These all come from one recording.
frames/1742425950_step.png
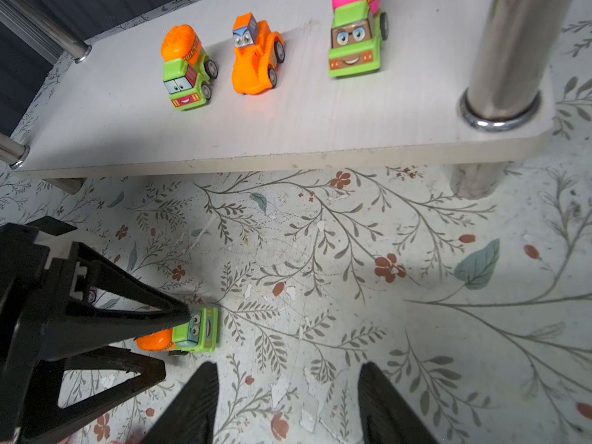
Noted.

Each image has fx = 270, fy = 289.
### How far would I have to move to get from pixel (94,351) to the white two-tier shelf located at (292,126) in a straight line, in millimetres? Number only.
194

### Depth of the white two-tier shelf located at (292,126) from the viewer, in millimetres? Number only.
169

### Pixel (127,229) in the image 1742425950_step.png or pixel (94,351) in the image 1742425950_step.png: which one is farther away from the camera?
pixel (127,229) in the image 1742425950_step.png

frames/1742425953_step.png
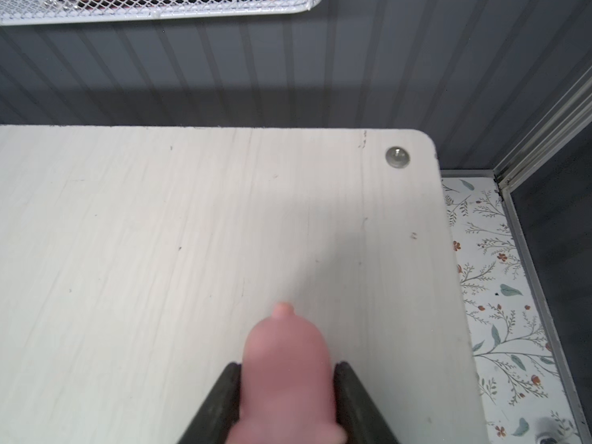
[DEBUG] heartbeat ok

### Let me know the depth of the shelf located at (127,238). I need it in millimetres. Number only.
132

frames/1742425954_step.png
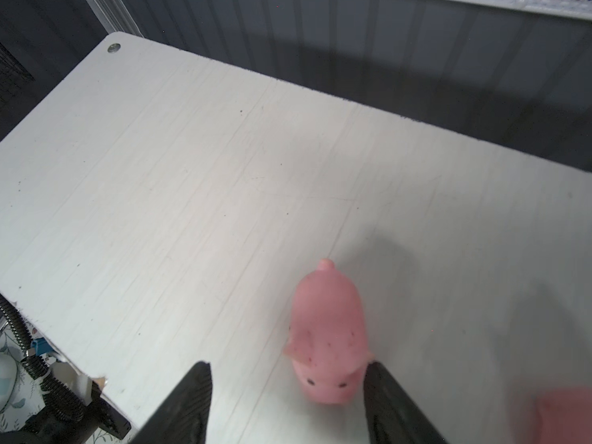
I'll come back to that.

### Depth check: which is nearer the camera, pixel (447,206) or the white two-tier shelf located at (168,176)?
pixel (447,206)

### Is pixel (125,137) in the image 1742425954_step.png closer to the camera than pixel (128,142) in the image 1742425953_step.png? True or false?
false

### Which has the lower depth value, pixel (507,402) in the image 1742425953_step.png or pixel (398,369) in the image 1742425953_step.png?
pixel (398,369) in the image 1742425953_step.png

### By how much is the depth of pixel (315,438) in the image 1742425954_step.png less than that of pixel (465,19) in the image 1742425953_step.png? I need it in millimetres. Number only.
224

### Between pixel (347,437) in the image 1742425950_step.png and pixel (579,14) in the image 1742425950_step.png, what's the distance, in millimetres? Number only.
312

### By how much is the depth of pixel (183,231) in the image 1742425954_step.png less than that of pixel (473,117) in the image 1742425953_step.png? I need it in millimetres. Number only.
304

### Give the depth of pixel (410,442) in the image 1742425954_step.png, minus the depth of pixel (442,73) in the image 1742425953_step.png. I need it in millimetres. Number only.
-330

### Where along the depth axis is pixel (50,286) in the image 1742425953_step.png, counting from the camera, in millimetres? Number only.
123

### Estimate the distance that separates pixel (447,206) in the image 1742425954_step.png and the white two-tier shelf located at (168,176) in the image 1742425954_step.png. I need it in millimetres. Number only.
163

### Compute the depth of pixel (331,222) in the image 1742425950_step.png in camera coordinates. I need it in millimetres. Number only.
207

